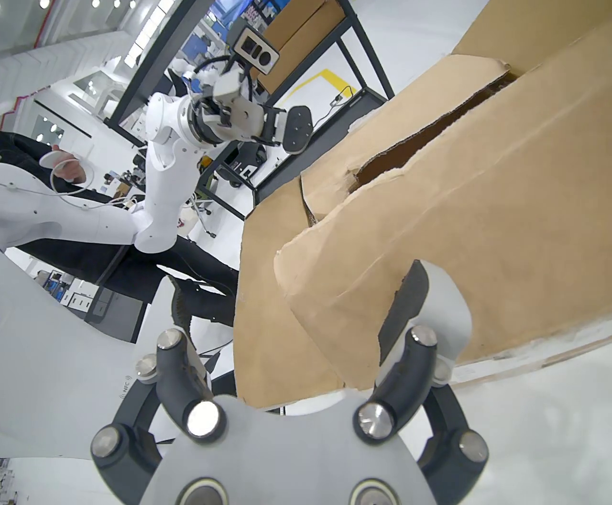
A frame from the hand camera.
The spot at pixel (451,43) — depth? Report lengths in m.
1.328 meters
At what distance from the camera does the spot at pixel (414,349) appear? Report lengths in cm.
6.5 centimeters
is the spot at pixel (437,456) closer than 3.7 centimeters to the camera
no
